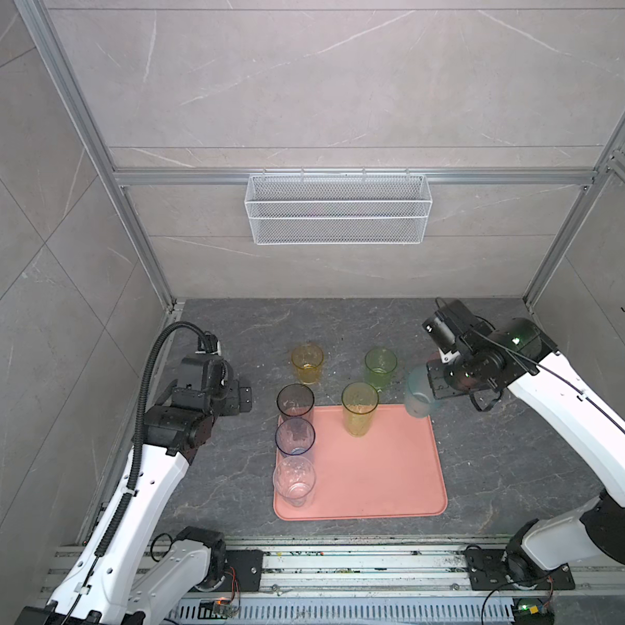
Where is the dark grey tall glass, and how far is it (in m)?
(298, 399), 0.812 m
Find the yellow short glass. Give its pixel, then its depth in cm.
(309, 370), 97.2 cm
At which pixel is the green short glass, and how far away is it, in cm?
(379, 367), 104.4 cm
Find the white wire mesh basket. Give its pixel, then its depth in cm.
(276, 216), 90.3 cm
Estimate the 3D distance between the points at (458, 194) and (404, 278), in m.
0.32
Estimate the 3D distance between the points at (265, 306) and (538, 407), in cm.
90.0
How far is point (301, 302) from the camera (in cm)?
123.4
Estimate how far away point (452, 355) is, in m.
0.60
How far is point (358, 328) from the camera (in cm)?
116.8
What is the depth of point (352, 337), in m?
1.14
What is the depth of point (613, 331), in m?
0.93
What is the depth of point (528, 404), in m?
0.48
